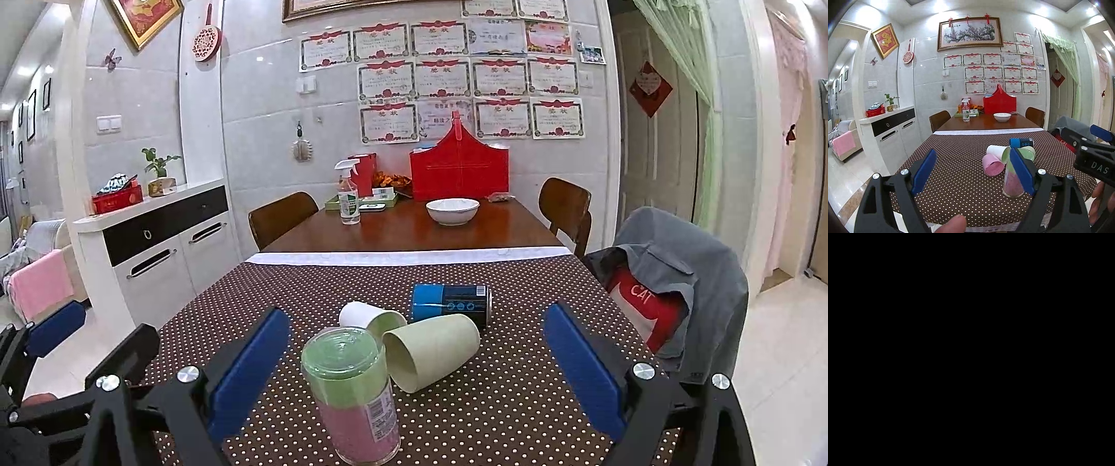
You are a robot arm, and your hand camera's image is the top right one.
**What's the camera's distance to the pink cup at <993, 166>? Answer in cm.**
34.0

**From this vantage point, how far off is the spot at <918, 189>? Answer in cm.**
6.3

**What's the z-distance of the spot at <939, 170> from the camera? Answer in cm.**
38.2

